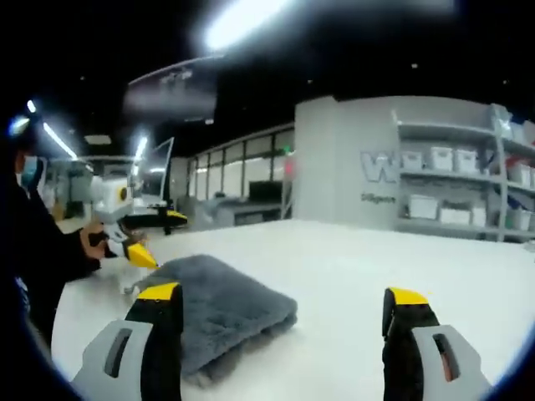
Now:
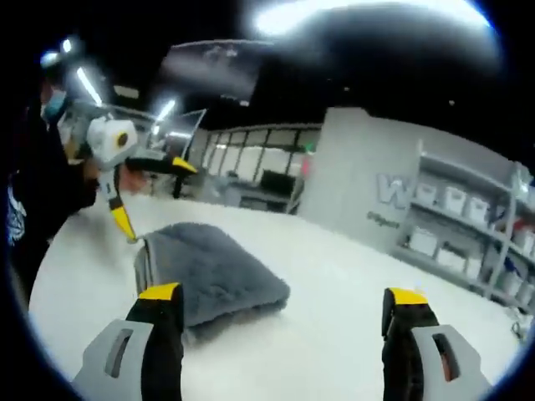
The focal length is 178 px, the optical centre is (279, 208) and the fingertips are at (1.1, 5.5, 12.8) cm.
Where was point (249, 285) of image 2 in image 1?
[250, 311]
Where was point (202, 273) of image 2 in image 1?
[201, 310]
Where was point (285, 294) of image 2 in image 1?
[292, 308]
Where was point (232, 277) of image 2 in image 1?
[232, 307]
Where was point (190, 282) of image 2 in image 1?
[189, 323]
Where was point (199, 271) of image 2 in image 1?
[197, 309]
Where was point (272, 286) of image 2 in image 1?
[276, 306]
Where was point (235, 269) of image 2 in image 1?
[234, 297]
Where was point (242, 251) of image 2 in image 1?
[240, 275]
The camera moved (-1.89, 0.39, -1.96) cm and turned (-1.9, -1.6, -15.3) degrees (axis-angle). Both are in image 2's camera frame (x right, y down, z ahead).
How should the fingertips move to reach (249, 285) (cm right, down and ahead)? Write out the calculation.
In image 1: (250, 311)
Lens distortion: too large to triangulate
Depth ~ 17.8 cm
Right of the camera ~ -3.2 cm
Down from the camera ~ 8.3 cm
From the fingertips = (right, down, depth) - fingertips = (-3.2, 8.3, 17.8) - (1.1, 5.5, 12.8) = (-4.3, 2.8, 5.0) cm
Would the fingertips close on that exact spot? no
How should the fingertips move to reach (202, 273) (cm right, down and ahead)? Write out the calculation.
In image 1: (201, 310)
Lens distortion: too large to triangulate
Depth ~ 17.0 cm
Right of the camera ~ -8.3 cm
Down from the camera ~ 7.0 cm
From the fingertips = (right, down, depth) - fingertips = (-8.3, 7.0, 17.0) - (1.1, 5.5, 12.8) = (-9.4, 1.5, 4.2) cm
Would the fingertips close on that exact spot? no
